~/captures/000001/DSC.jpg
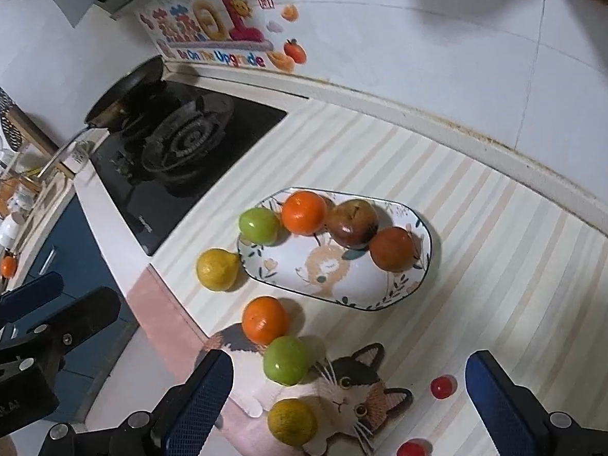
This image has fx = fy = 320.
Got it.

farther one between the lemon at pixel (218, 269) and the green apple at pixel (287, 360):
lemon
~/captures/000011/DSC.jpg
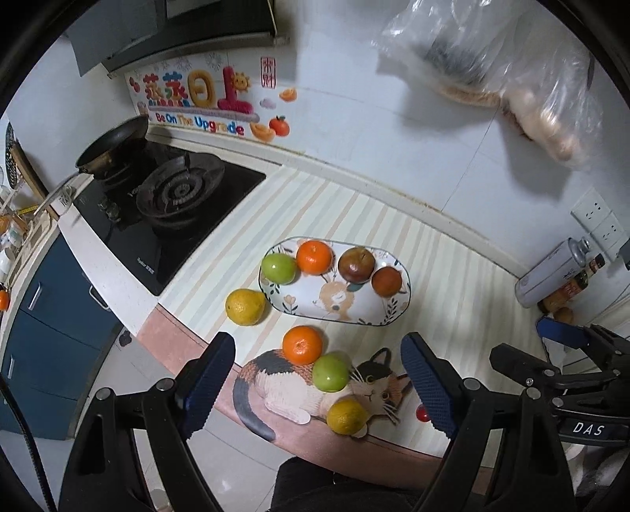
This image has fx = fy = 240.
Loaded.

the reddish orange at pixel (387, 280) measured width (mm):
55
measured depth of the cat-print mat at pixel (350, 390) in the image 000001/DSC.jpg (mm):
365
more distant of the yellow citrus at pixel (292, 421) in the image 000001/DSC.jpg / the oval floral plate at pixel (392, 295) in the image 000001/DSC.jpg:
oval floral plate
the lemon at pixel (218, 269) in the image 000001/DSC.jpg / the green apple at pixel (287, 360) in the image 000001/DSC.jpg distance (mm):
163
